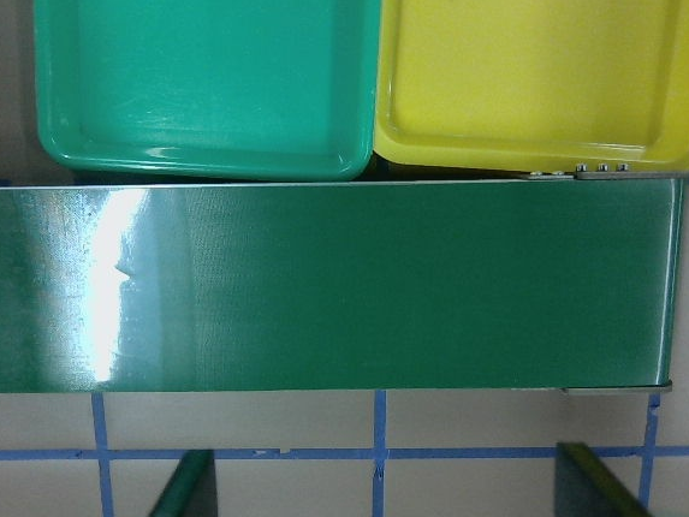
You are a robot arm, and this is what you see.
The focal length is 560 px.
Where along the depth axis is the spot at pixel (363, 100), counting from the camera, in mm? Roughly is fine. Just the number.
408
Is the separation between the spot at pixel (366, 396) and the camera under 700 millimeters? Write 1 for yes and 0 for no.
1
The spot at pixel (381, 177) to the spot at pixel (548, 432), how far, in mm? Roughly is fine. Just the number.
267
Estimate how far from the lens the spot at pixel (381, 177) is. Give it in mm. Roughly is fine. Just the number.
445
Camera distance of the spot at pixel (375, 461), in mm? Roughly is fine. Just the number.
495
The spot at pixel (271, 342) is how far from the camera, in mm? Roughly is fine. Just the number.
400
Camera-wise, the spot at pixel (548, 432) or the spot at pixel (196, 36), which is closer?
spot at pixel (196, 36)
